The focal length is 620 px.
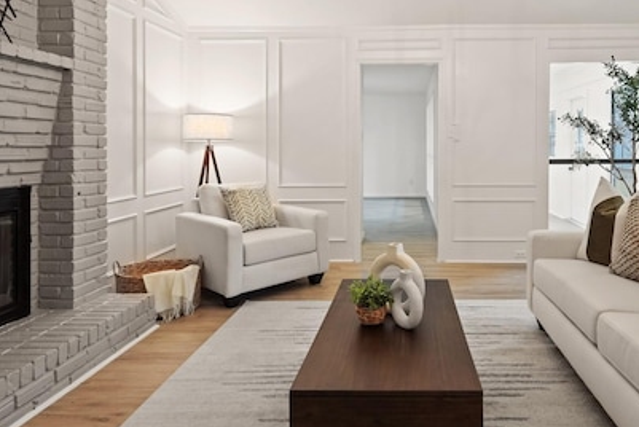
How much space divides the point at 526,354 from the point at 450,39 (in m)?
3.67

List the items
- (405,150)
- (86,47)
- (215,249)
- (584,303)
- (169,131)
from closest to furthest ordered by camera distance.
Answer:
1. (584,303)
2. (86,47)
3. (215,249)
4. (169,131)
5. (405,150)

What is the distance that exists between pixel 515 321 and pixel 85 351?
8.08ft

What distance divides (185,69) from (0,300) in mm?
3273

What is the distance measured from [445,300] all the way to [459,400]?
1100mm

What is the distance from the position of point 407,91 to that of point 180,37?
23.9 feet

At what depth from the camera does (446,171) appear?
6033mm

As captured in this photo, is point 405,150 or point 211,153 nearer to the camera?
point 211,153

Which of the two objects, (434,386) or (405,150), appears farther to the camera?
(405,150)

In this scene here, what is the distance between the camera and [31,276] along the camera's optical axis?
135 inches

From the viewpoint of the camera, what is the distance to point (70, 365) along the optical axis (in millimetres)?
2964

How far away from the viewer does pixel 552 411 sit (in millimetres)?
2452

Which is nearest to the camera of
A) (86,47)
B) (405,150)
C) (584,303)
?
(584,303)

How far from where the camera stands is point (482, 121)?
5.93 m

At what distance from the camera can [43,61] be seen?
3135mm

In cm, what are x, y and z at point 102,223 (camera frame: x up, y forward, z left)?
(-6, 378, 126)

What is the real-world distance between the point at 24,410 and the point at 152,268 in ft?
6.10

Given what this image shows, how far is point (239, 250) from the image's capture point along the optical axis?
4.41m

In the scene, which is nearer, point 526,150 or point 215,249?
point 215,249

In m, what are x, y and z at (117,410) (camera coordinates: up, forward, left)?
(-0.82, 2.69, 0.84)

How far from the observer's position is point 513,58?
5858 mm

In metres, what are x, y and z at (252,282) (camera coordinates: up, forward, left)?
(-0.50, 4.53, 0.47)

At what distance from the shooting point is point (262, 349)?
135 inches
